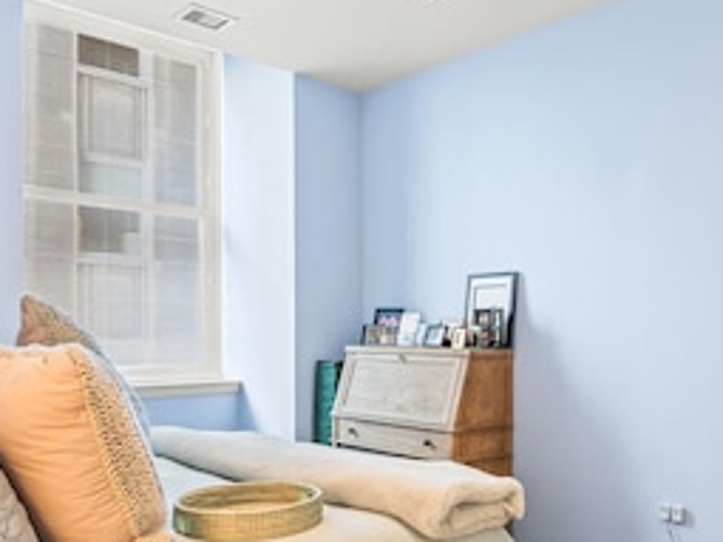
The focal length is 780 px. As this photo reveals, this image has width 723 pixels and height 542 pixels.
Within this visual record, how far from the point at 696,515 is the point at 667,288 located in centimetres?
87

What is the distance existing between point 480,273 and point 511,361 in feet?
1.47

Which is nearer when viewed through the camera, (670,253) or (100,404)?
(100,404)

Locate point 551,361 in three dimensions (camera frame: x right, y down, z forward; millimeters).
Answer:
(844, 411, 3414)

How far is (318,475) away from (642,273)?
1.79m

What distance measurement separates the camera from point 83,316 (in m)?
3.69

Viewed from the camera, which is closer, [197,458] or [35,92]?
[197,458]

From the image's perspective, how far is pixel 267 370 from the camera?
13.4 feet

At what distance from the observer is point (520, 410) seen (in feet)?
11.5

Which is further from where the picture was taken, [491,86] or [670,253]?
[491,86]

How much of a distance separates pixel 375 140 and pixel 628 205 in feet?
5.21

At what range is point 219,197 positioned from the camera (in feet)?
14.0

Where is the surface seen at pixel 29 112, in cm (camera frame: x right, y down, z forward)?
(-149, -70, 356)

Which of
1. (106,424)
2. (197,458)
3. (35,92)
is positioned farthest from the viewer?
(35,92)

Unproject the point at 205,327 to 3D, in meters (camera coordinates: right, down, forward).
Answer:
(-0.84, 0.32, 4.20)

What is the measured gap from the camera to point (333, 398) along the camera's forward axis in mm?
3985

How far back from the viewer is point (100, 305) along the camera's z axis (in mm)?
3761

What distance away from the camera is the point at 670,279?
9.93ft

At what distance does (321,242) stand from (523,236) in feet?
3.73

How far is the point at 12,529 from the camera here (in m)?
1.25

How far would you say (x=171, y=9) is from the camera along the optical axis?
3425mm

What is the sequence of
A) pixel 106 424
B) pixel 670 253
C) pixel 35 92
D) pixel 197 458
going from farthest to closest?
pixel 35 92, pixel 670 253, pixel 197 458, pixel 106 424

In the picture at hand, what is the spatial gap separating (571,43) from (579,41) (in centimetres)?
4
